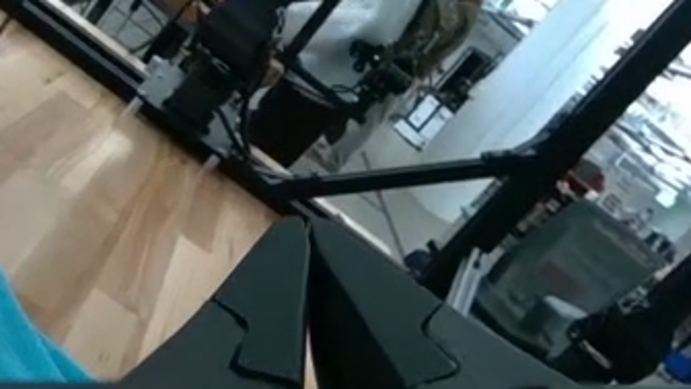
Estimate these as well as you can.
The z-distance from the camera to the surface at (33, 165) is 48.7cm.
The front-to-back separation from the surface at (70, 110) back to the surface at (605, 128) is 17.7cm.
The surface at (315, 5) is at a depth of 71.8cm.
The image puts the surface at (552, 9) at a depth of 434.3cm.
